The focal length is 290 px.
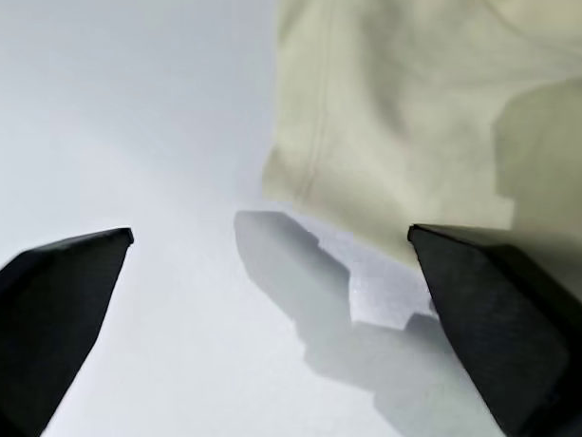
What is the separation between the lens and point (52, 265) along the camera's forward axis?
6.5 cm

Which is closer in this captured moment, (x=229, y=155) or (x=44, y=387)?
(x=44, y=387)

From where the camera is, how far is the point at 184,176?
0.166 meters

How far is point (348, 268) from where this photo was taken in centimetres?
11.5

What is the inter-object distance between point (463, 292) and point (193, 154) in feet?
0.486

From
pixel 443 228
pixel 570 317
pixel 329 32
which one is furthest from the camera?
pixel 329 32

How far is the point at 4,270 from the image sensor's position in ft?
0.198

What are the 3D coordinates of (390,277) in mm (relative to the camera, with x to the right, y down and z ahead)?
(37, 22, 107)

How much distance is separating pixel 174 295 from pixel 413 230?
0.411ft

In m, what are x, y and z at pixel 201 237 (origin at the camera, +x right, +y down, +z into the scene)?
(-0.047, 0.010, 0.153)

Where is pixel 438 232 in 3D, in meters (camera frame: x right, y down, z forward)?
(0.042, 0.004, 0.082)

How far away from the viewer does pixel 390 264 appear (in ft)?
0.352

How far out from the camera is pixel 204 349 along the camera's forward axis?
0.139 metres

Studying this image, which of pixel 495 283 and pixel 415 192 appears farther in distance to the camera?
pixel 415 192

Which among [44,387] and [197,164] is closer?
[44,387]

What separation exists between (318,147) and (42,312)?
0.348 feet

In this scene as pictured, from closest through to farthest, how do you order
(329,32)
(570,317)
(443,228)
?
(570,317)
(443,228)
(329,32)

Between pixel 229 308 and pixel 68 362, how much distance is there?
0.237 ft

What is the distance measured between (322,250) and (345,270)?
1.3cm

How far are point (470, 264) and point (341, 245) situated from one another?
56 millimetres

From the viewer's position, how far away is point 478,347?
0.065 meters

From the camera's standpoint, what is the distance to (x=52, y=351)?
0.064 meters

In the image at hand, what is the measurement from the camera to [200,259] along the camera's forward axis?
0.493 feet
